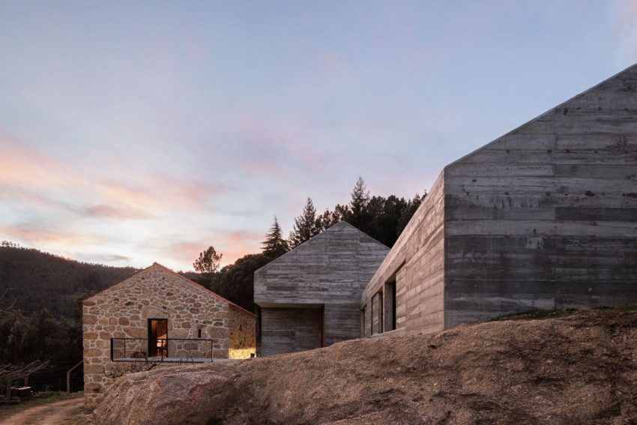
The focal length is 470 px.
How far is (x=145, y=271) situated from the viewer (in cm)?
1753

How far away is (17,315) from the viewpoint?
14406mm

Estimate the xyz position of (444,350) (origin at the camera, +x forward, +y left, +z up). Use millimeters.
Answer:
(4266, -1140, -1245)

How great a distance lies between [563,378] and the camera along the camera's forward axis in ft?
11.2

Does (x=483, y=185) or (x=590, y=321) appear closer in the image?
(x=590, y=321)

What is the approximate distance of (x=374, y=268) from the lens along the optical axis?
17812 mm

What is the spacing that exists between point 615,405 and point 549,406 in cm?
39

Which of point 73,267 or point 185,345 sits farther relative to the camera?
point 73,267

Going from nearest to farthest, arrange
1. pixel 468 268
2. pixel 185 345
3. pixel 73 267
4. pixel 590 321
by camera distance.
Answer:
1. pixel 590 321
2. pixel 468 268
3. pixel 185 345
4. pixel 73 267

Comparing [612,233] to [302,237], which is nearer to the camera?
[612,233]

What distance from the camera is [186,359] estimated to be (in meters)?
15.8

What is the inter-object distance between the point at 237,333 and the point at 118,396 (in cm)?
1369

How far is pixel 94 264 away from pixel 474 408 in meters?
50.6

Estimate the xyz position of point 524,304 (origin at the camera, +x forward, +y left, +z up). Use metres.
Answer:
(5.23, -2.29, -1.02)

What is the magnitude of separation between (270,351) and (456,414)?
17.7 m

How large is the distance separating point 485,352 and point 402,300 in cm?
411

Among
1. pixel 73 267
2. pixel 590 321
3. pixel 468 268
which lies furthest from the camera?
pixel 73 267

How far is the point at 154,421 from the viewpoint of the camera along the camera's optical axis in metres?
4.89

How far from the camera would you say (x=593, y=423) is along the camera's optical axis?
2996 millimetres

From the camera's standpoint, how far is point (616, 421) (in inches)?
116

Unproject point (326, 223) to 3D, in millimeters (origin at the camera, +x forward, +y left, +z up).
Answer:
(47656, -793, -1134)

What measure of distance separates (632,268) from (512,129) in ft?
6.84

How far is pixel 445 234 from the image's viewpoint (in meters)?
5.38
